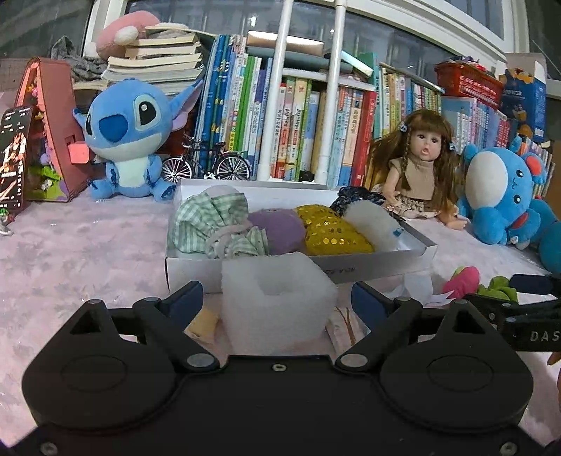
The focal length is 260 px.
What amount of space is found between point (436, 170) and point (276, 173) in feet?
1.087

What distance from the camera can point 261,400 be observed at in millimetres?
46

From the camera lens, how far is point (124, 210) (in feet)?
1.038

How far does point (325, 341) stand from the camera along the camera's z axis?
174mm

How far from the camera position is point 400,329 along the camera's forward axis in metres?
0.072

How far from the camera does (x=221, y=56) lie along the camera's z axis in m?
0.399

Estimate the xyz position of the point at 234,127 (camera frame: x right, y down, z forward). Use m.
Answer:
(-0.084, -0.177, 0.471)

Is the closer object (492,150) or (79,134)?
(79,134)

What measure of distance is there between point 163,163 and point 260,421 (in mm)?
443

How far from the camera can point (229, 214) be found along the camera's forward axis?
0.229 meters

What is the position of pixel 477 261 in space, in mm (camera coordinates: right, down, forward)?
(318, 64, 327)

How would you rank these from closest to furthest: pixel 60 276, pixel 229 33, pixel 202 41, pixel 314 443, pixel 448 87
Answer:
1. pixel 314 443
2. pixel 60 276
3. pixel 202 41
4. pixel 448 87
5. pixel 229 33

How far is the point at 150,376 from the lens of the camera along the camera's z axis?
48mm

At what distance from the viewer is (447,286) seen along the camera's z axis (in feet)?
0.682

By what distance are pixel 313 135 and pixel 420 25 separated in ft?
1.792

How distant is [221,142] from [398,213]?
35.2 cm

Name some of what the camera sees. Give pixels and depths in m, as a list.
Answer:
- toy bicycle (234, 167): 0.472 m
- white box (368, 268): 0.245 m
- white plush (375, 223): 0.270 m
- doll (421, 165): 0.445 m
- Stitch plush (126, 137): 0.298 m
- purple soft toy (281, 228): 0.269 m

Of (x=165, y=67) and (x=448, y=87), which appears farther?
(x=448, y=87)
